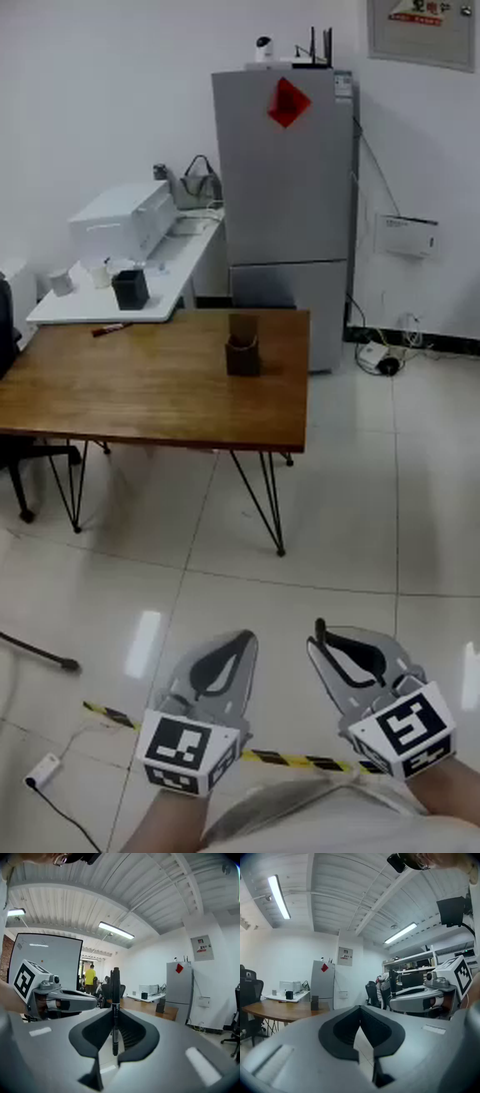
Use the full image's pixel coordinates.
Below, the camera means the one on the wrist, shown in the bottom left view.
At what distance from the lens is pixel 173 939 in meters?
1.817

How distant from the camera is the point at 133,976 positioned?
310.2 centimetres

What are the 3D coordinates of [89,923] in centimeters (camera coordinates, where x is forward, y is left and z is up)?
(199.4, 102.9, 170.3)

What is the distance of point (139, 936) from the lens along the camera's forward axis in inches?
106.19

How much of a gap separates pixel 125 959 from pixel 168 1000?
2.857 meters

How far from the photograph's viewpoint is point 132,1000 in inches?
49.29

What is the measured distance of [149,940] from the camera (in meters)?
2.570

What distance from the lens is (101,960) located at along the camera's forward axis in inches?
194.93

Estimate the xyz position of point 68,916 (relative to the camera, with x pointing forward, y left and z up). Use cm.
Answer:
(155.8, 159.4, 178.6)

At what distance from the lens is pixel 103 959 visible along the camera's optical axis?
510.4cm

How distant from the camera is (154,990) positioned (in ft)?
5.352

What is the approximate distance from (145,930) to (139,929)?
20.1 centimetres

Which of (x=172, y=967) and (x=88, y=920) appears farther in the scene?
(x=88, y=920)

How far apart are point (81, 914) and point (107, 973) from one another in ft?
13.046

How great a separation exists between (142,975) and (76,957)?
93.28 inches

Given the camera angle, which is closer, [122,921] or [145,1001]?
[145,1001]

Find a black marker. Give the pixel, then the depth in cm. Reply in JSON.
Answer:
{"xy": [114, 989], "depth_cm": 10.3}

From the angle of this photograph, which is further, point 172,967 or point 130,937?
point 130,937
